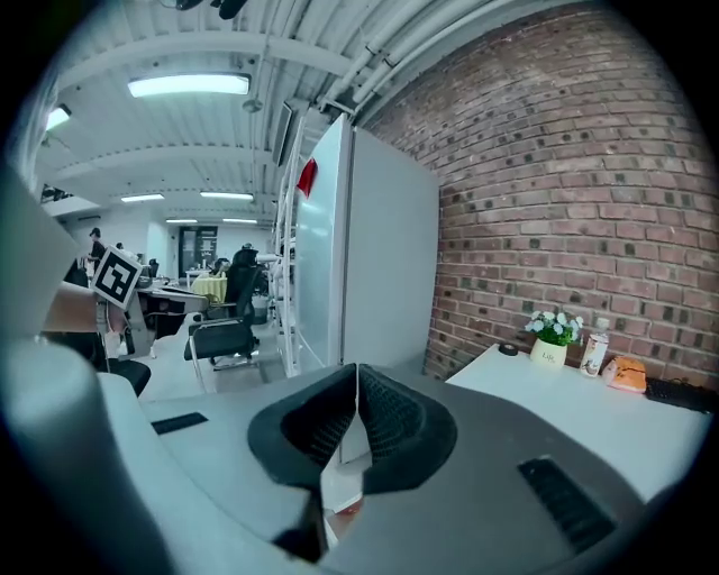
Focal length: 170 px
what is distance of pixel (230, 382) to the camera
Approximately 45.4 inches

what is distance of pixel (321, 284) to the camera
Approximately 20.7 inches

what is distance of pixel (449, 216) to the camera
Approximately 29.6 inches

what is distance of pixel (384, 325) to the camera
Approximately 24.1 inches

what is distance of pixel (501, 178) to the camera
Approximately 20.1 inches

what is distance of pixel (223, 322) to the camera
Approximately 34.7 inches

